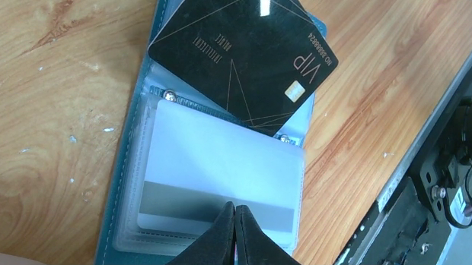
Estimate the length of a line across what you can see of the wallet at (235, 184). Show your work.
Real size ≈ 9.4 cm
Opposite edges: (116, 159), (301, 199)
Size in the image = √((301 − 116)² + (199 − 159)²) = 189 px
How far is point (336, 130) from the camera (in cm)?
22.3
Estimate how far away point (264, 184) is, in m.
0.16
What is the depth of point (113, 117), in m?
0.14
